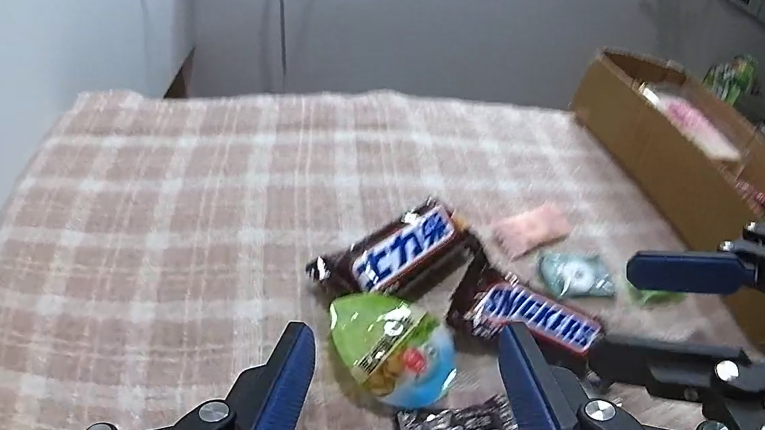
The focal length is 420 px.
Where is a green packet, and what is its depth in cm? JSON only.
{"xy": [394, 348], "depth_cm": 13.8}
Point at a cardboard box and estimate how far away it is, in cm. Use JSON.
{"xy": [693, 191], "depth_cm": 22.1}
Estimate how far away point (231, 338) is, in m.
0.144
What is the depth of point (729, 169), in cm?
27.6
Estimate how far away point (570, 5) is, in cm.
62.2
